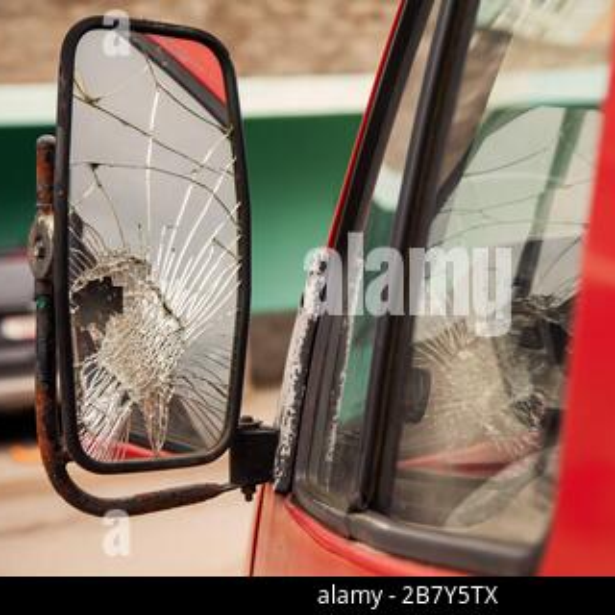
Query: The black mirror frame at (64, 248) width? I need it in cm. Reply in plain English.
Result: The black mirror frame at (64, 248) has a width of 15 centimetres.
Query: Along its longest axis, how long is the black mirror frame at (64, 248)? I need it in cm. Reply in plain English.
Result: The physical length of the black mirror frame at (64, 248) comes to roughly 36 centimetres.
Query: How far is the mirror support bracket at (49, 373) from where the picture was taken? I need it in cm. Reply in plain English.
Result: From the viewpoint of this photo, the mirror support bracket at (49, 373) is 139 centimetres away.
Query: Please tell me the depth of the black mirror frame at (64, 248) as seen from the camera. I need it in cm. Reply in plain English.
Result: The black mirror frame at (64, 248) has a depth from the camera of 138 centimetres.
